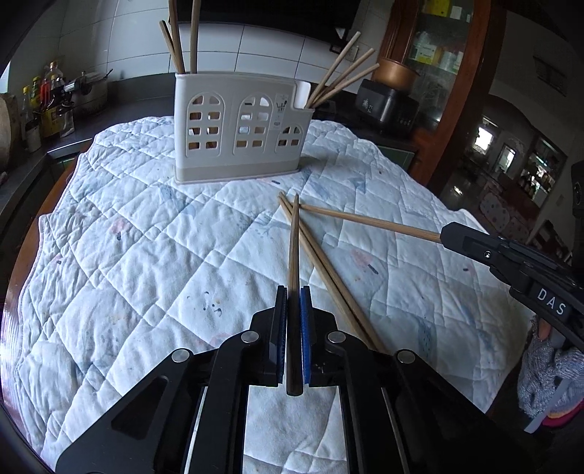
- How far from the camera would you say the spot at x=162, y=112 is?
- 0.567 meters
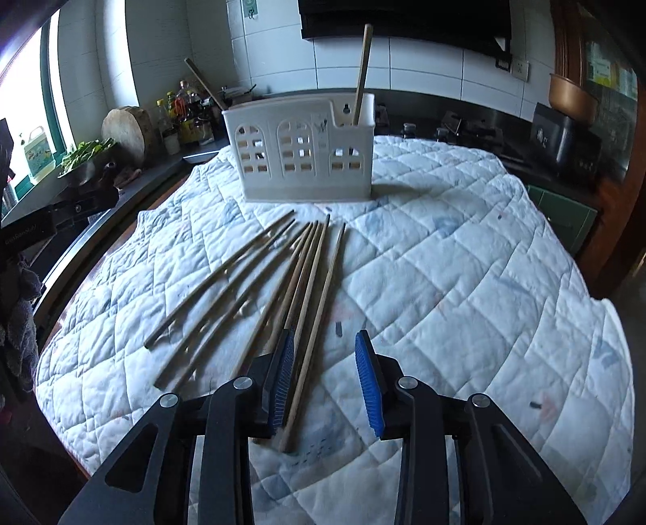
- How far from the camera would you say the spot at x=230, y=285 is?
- 0.230 meters
